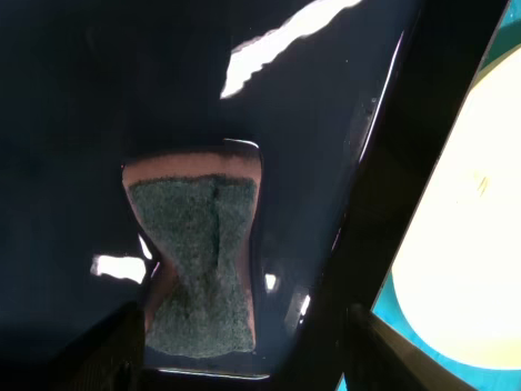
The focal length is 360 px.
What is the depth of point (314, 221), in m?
0.172
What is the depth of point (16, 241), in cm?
16.1
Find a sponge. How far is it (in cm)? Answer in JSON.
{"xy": [196, 263], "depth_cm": 14.8}
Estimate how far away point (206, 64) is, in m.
0.142
